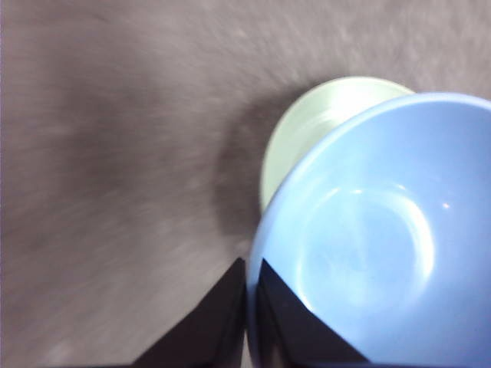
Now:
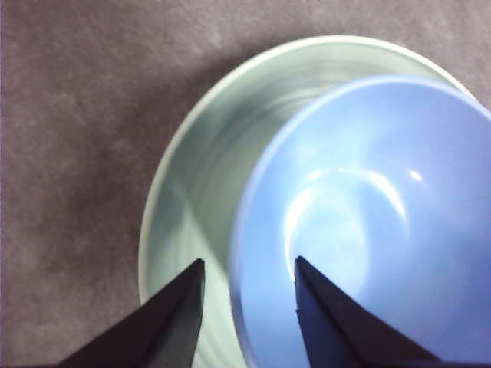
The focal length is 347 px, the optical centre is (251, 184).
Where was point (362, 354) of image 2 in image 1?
on the gripper
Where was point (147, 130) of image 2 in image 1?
[257, 122]
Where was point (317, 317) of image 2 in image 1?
on the gripper
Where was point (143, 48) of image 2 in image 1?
[257, 78]
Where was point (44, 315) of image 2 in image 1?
[201, 215]
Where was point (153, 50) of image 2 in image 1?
[262, 80]
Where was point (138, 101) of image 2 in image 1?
[253, 106]
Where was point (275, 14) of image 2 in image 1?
[329, 66]
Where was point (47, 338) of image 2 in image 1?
[202, 228]
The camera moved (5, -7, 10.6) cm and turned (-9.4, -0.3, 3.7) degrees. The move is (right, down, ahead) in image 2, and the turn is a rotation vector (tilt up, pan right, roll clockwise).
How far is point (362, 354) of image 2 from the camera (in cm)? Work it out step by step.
Same point in image 1: it moves with the camera, so can't triangulate
Depth by eye ≈ 6.9 cm
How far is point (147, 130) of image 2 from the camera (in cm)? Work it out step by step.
Same point in image 1: (257, 122)
Lens distortion: small
Without the rotation = (257, 122) rotated by (9.4, 0.3, -3.7) degrees = (253, 61)
Parallax in x = 253 − 147 = 106 px
Pixels from centre = 253 − 251 = 2 px
Depth = (focal length × move right − pixels from centre × move ahead) ÷ parallax = (347 × 5 − 2 × 10.6) ÷ 106 = (1735 − 21.2) ÷ 106 = 1713.8 ÷ 106 = 16.2 cm
